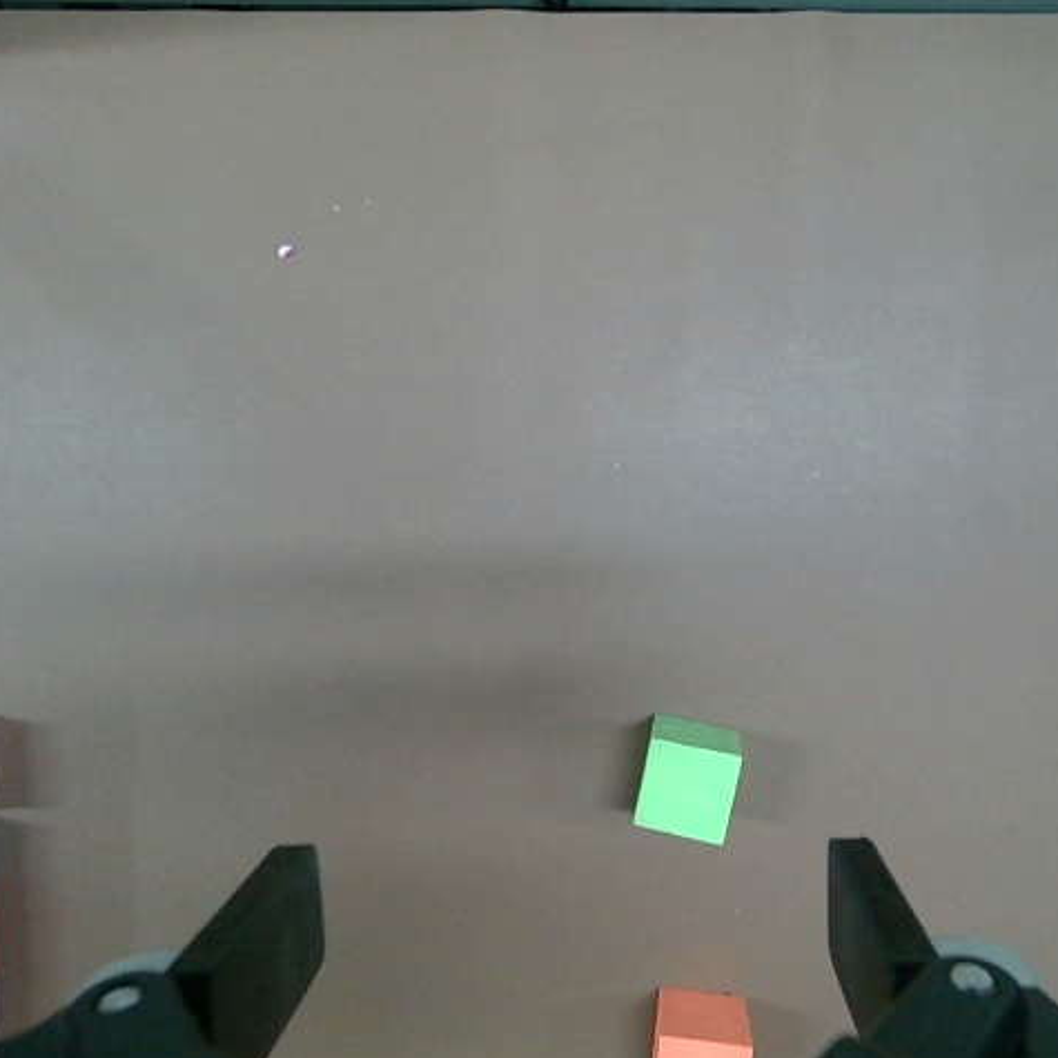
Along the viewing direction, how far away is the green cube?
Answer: 554 millimetres
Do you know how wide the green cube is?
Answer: 61 millimetres
